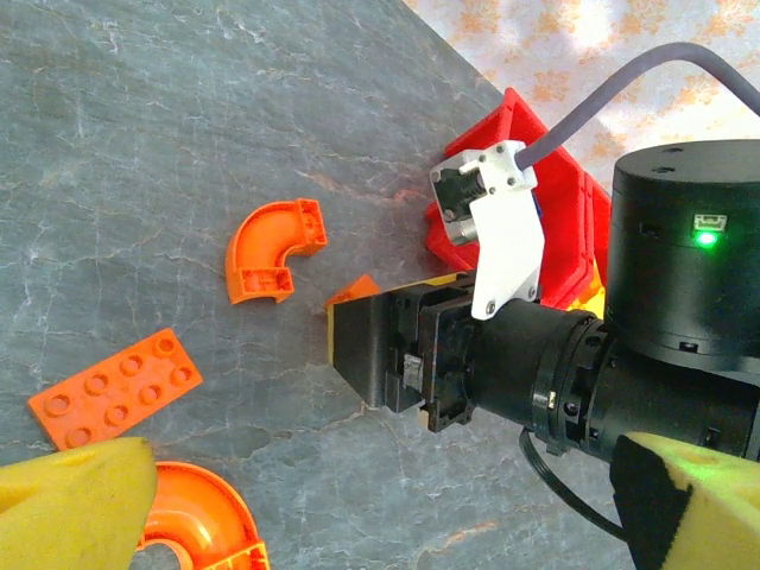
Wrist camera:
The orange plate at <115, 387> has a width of 3.1 centimetres.
